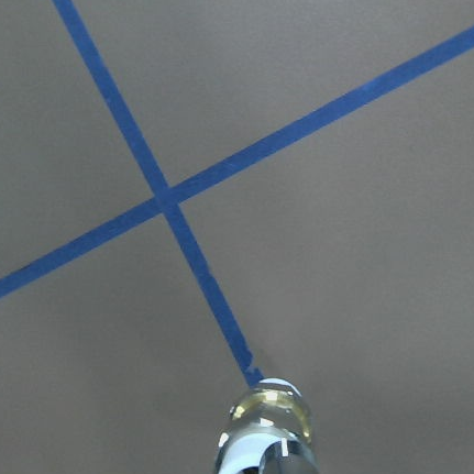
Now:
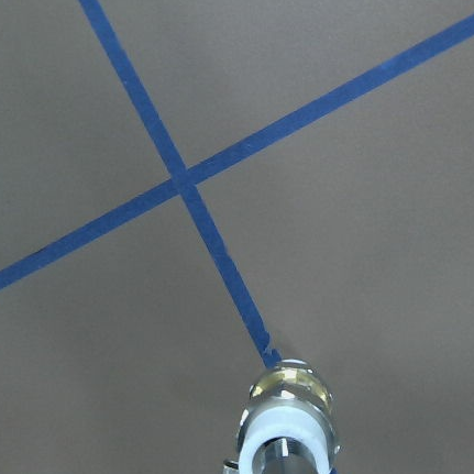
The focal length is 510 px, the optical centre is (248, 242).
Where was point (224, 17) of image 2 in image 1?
[207, 35]
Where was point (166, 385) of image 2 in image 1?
[150, 402]
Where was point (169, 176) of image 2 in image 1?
[152, 194]
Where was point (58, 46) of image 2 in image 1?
[42, 63]
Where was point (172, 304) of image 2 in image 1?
[155, 321]
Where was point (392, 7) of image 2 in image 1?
[374, 27]
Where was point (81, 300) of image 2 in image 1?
[66, 317]
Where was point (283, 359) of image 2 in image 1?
[265, 378]
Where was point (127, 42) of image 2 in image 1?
[110, 60]
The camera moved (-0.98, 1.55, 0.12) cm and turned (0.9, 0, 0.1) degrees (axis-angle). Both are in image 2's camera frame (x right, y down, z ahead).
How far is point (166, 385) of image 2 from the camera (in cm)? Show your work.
In image 1: (150, 402)
Lens distortion: small
With the camera's turn undone = (150, 402) rotated by (-0.9, 0, -0.1) degrees = (150, 411)
Parallax in y = 411 - 385 = 26 px
Pixels from centre = 411 - 242 = 169 px
Depth = (focal length * move down - pixels from centre * move ahead) / parallax = (510 * 1.55 - 169 * 0.12) / 26 = (790.5 - 20.28) / 26 = 770.22 / 26 = 29.6 cm
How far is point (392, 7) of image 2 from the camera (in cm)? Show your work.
In image 1: (374, 27)
Lens distortion: small
With the camera's turn undone = (374, 27) rotated by (-0.9, 0, -0.1) degrees = (373, 36)
Parallax in y = 36 - 7 = 29 px
Pixels from centre = 36 - 242 = -206 px
Depth = (focal length * move down - pixels from centre * move ahead) / parallax = (510 * 1.55 - (-206) * 0.12) / 29 = (790.5 - (-24.72)) / 29 = 815.22 / 29 = 28.1 cm
